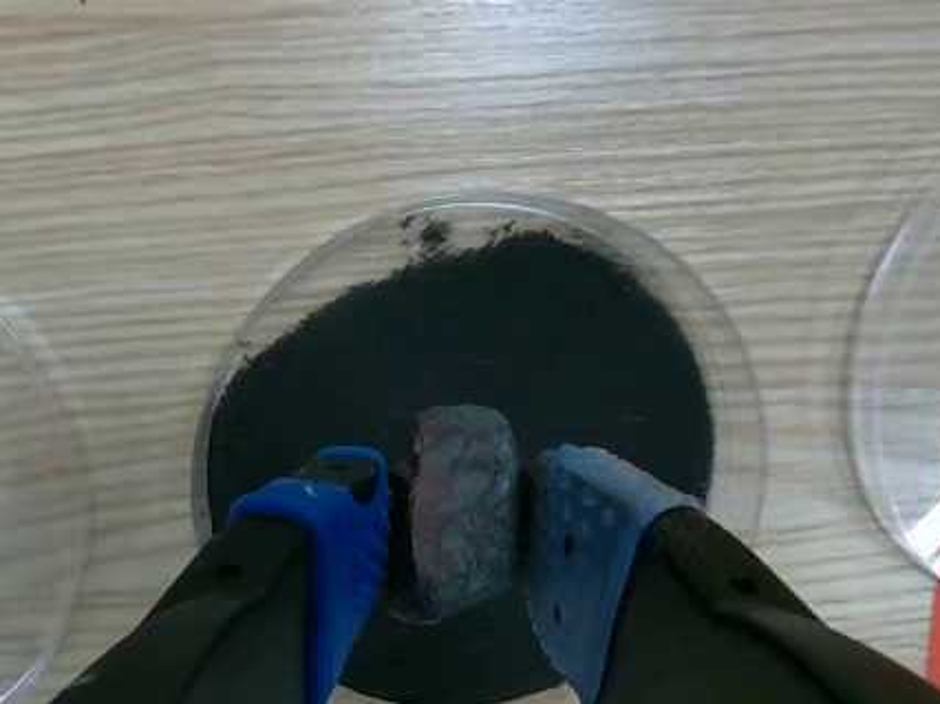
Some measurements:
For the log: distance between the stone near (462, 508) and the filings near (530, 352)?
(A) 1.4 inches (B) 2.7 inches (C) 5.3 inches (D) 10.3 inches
(A) 1.4 inches
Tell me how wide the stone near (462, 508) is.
0.7 inches
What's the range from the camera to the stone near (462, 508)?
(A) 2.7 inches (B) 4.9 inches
(B) 4.9 inches
